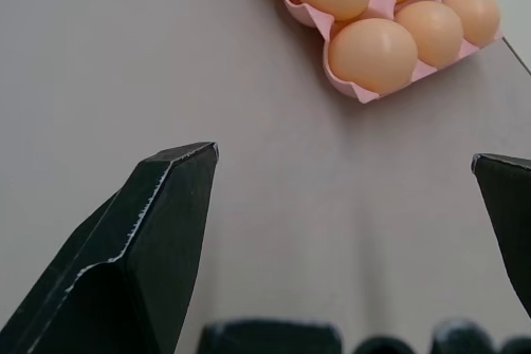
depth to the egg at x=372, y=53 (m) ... 0.200
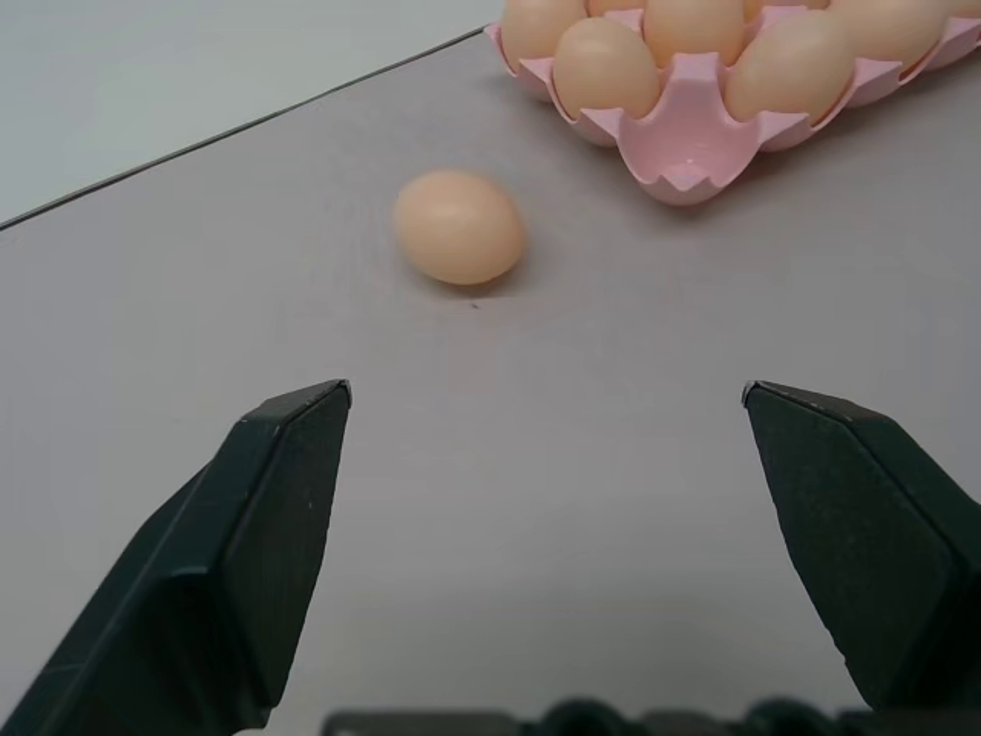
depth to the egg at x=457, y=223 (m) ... 0.198
